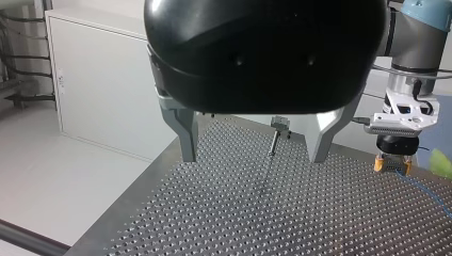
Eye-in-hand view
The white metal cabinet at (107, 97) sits 67.5 in from the camera.
